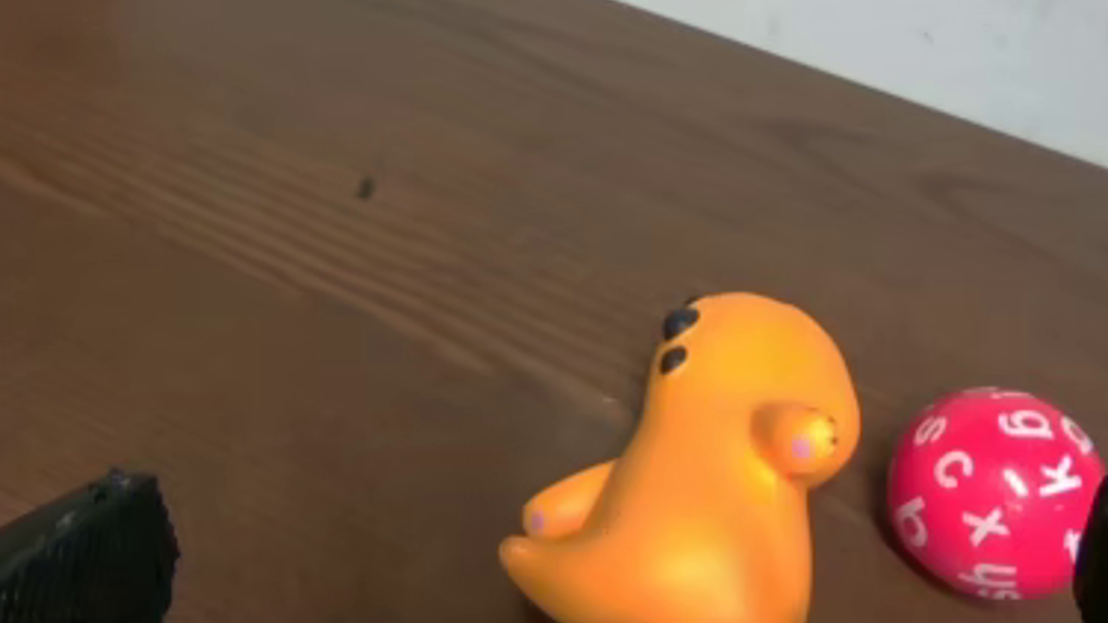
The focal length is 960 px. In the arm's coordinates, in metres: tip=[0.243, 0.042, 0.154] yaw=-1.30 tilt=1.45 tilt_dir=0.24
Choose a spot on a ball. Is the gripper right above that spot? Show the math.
Ball: at (1000, 470)
Spot straight below the gripper: below the picture
Offset right in the picture ≈ 0.146 m
Offset up in the picture ≈ 0.129 m
Picture right, in the arm's axes = (cos(yaw), sin(yaw)) = (cos(-1.30), sin(-1.30)) = (0.267, -0.964)
Picture up, in the arm's axes = (-sin(yaw), cos(yaw)) = (0.964, 0.267)
Move = offset right × picture right + offset up × picture up = 0.146 × (0.267, -0.964) + 0.129 × (0.964, 0.267) = (0.163, -0.106) m
New position = tip + move = (0.243, 0.042) + (0.163, -0.106) = (0.406, -0.064) m
Length of the move = √(0.163² + (-0.106)²) = 0.194 m
Lined up (within 0.02 m)? 0.194 ≥ 0.02, so no
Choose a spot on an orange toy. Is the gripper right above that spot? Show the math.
Orange toy: at (666, 553)
Spot straight below the gripper: below the picture
Offset right in the picture ≈ 0.039 m
Offset up in the picture ≈ 0.077 m
Picture right, in the arm's axes = (cos(yaw), sin(yaw)) = (cos(-1.30), sin(-1.30)) = (0.267, -0.964)
Picture up, in the arm's axes = (-sin(yaw), cos(yaw)) = (0.964, 0.267)
Move = offset right × picture right + offset up × picture up = 0.039 × (0.267, -0.964) + 0.077 × (0.964, 0.267) = (0.085, -0.017) m
New position = tip + move = (0.243, 0.042) + (0.085, -0.017) = (0.328, 0.025) m
Length of the move = √(0.085² + (-0.017)²) = 0.087 m
Lined up (within 0.02 m)? 0.087 ≥ 0.02, so no
